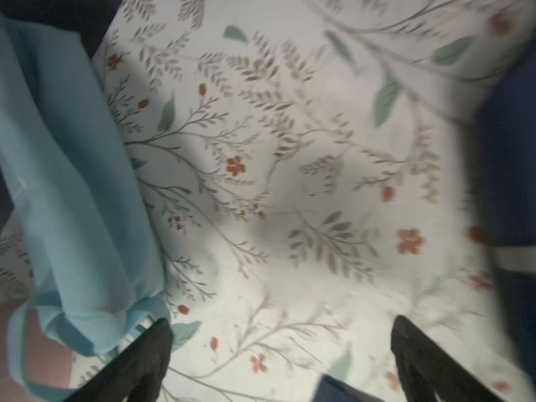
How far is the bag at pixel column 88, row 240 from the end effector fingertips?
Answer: Approximately 103 millimeters
